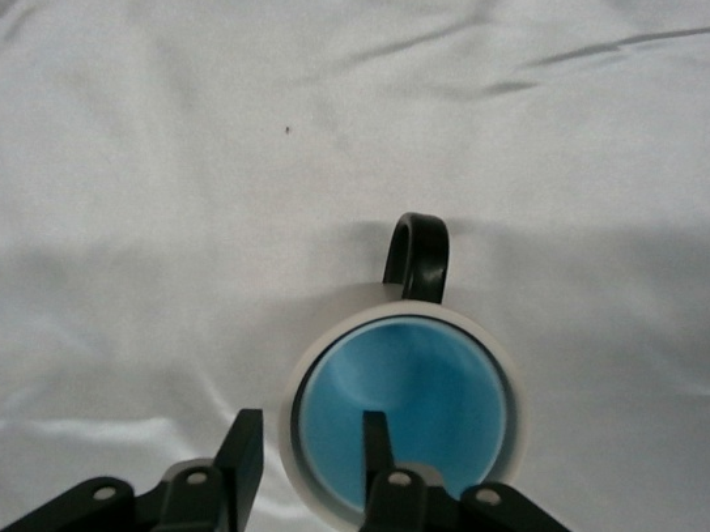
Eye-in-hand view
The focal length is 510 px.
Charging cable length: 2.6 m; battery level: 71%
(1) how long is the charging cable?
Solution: The charging cable is 2.6 m long.
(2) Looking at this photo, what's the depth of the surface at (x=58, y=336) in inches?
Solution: 10.3 in, roughly.
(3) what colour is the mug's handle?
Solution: Black
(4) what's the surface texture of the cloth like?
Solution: Wrinkled, with a slight sheen
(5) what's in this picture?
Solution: A mug with a blue inside and a black handle sits on a wrinkled pale cloth, with black gripper fingers at the bottom and one reaching over the mug.
